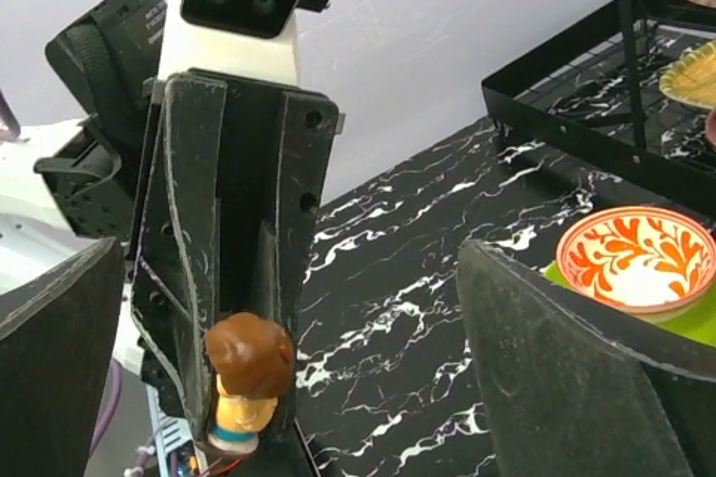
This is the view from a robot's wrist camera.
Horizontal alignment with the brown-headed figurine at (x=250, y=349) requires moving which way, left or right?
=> left
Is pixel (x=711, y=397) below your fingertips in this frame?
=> yes
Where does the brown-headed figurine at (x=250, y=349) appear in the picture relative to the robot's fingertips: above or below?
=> below
